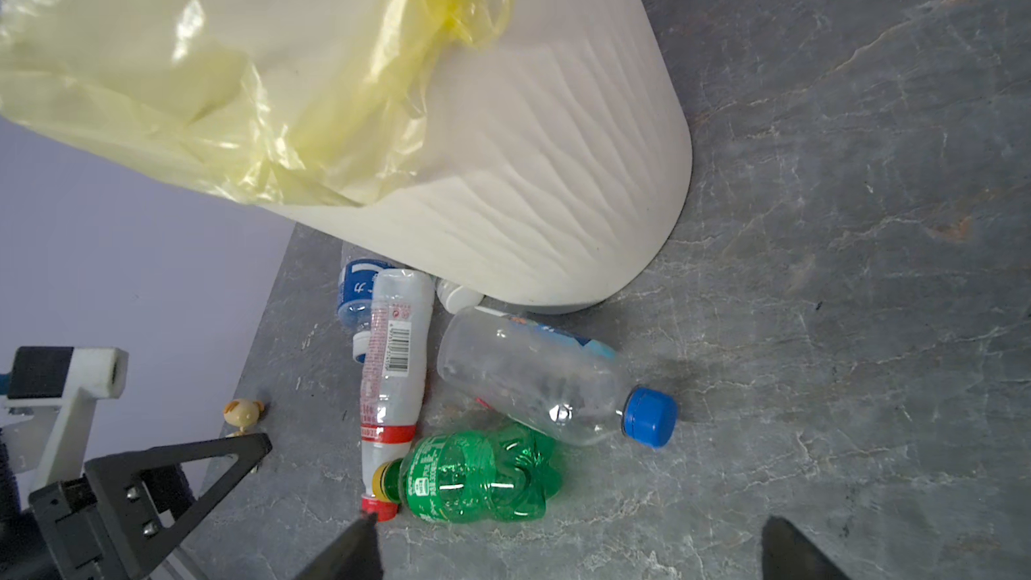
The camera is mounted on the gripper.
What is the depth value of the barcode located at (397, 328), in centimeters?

39.7 cm

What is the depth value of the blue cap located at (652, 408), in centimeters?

25.7 cm

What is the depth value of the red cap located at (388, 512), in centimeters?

38.4 cm

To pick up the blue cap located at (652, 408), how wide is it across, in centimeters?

3.0 cm

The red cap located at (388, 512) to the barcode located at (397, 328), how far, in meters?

0.149 m

